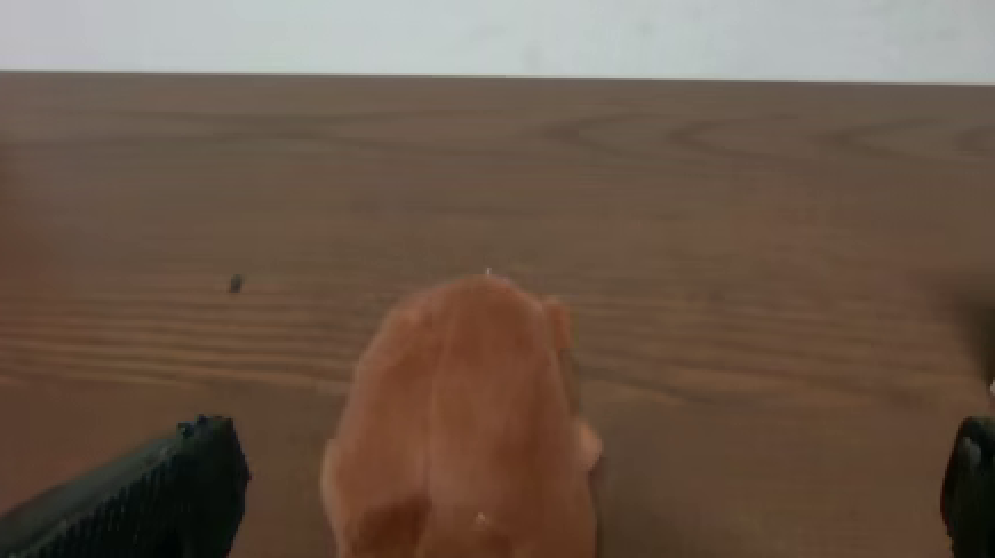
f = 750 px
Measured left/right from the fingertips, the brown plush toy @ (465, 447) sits 3.4 cm to the left.
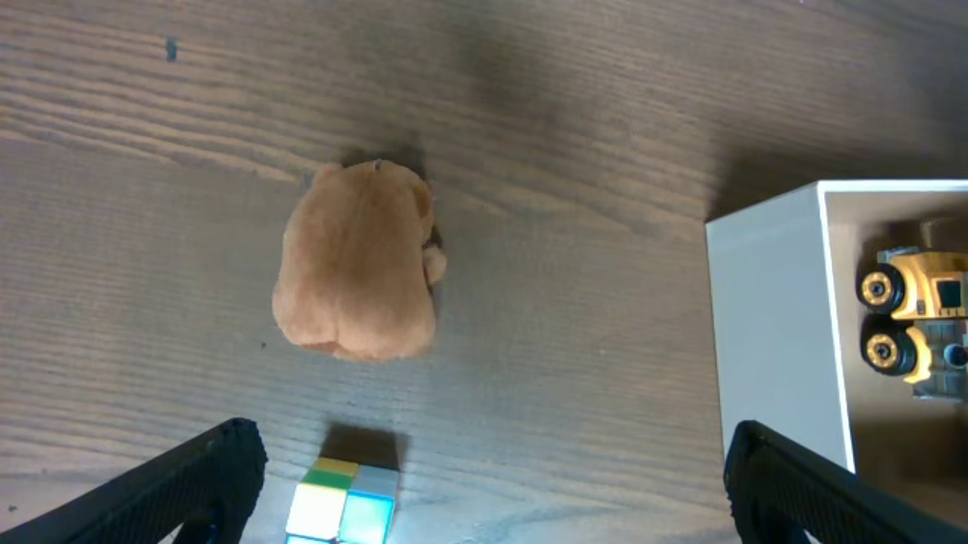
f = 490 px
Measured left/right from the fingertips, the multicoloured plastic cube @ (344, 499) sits 7.5 cm to the left.
